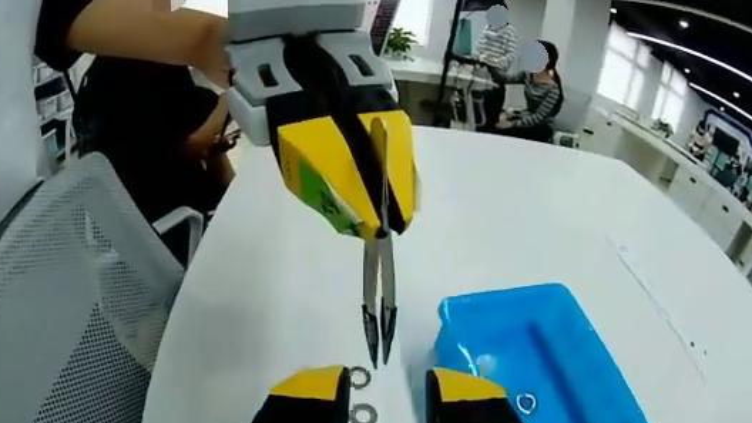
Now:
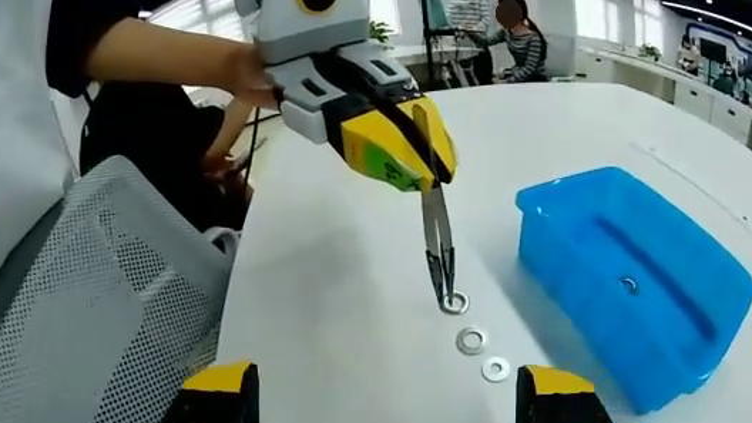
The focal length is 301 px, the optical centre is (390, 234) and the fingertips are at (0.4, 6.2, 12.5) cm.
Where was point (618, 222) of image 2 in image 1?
[547, 335]
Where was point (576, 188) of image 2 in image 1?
[510, 302]
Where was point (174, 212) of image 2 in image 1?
[139, 215]
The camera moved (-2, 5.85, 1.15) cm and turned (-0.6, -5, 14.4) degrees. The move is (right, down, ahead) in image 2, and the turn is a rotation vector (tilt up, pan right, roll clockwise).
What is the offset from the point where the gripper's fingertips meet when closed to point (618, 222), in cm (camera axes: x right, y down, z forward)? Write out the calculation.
In image 1: (547, 335)
Lens distortion: too large to triangulate
Depth by eye ≈ 20.9 cm
Right of the camera ≈ 20.1 cm
Down from the camera ≈ -1.0 cm
From the fingertips = (right, down, depth) - fingertips = (20.1, -1.0, 20.9) - (0.4, 6.2, 12.5) = (19.7, -7.2, 8.4) cm
Between the fingers? no
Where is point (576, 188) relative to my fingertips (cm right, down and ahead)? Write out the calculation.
In image 1: (510, 302)
Lens distortion: too large to triangulate
Depth by eye ≈ 20.0 cm
Right of the camera ≈ 14.4 cm
Down from the camera ≈ -3.5 cm
From the fingertips = (right, down, depth) - fingertips = (14.4, -3.5, 20.0) - (0.4, 6.2, 12.5) = (14.0, -9.7, 7.5) cm
Between the fingers? no
